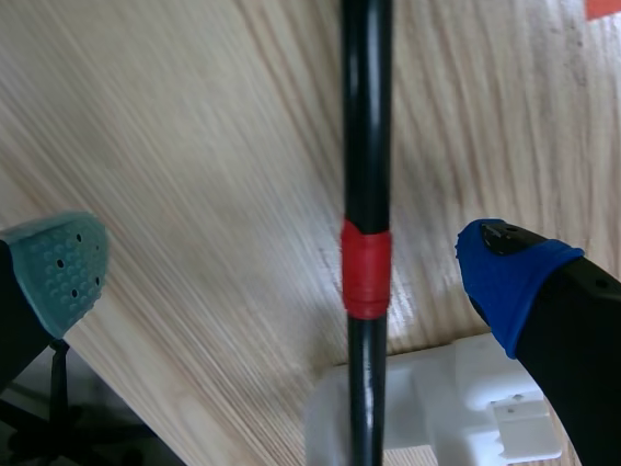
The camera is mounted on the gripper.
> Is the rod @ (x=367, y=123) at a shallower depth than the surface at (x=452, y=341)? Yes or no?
yes
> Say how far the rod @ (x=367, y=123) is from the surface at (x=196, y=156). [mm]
approx. 59 millimeters
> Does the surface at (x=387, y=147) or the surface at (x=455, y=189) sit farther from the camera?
the surface at (x=455, y=189)
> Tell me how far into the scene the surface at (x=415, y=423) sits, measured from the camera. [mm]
approx. 157 millimeters
